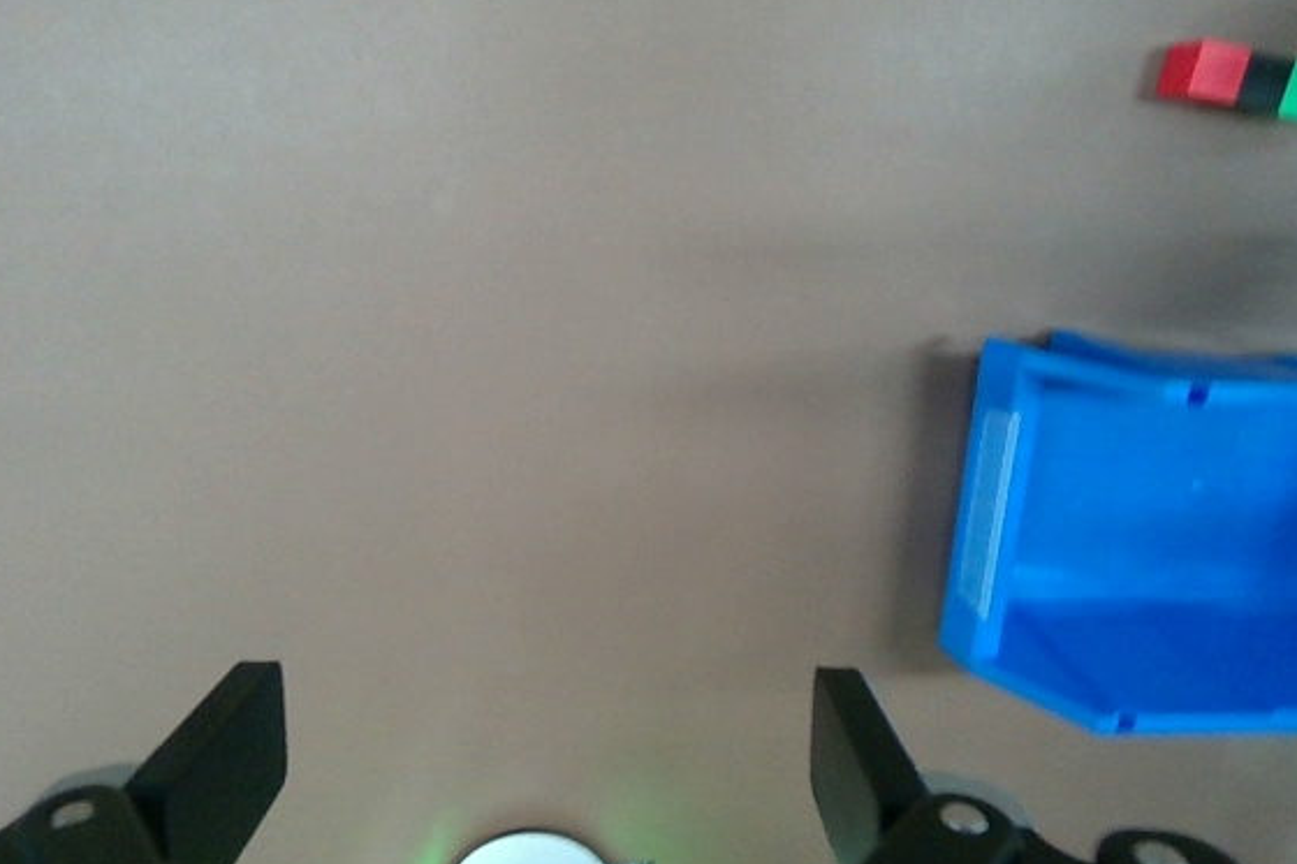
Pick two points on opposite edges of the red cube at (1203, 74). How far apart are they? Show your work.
Actual size ≈ 3.7 cm
Edges: (1200, 100), (1208, 40)
Size in pixels = √((1208 − 1200)² + (100 − 40)²) = 61 px
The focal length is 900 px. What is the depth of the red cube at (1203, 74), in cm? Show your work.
Depth = focal length × actual size / size in pixels = 900 × 3.7 / 61 = 54.6 cm
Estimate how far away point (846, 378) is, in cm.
66.4
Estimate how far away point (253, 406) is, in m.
0.643
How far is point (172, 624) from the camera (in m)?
0.682
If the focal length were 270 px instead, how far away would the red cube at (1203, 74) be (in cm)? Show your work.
Depth = focal length × actual size / size in pixels = 270 × 3.7 / 61 = 16.4 cm
